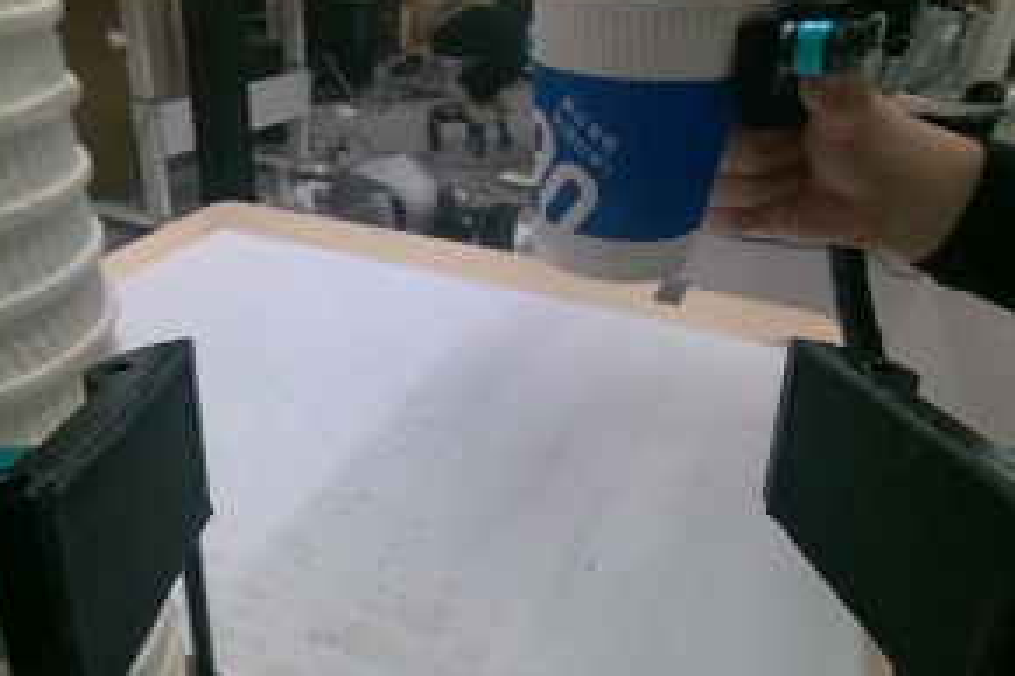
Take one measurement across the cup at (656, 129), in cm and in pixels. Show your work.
Actual size ≈ 6.1 cm
Opposite edges: (533, 123), (729, 133)
Size in the image = √((729 - 533)² + (133 - 123)²) = 196 px
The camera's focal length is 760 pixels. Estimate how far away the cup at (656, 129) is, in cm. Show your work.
Distance = focal length · actual size / size in the image = 760 · 6.1 / 196 = 23.7 cm
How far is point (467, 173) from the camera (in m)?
2.98
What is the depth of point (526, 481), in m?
0.39
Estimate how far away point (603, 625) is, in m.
0.31
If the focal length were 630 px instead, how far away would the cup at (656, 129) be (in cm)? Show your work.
Distance = focal length · actual size / size in the image = 630 · 6.1 / 196 = 19.6 cm
